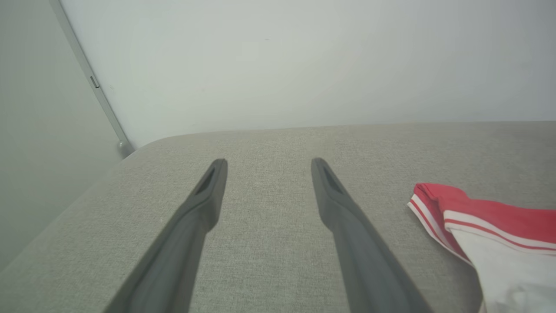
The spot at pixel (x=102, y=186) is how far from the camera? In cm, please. About 34.5 cm
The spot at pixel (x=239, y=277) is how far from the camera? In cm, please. About 18.8 cm
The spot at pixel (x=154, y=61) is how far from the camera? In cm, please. About 61.0 cm
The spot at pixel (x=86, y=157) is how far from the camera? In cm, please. About 63.3 cm
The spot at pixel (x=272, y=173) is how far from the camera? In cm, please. About 30.9 cm
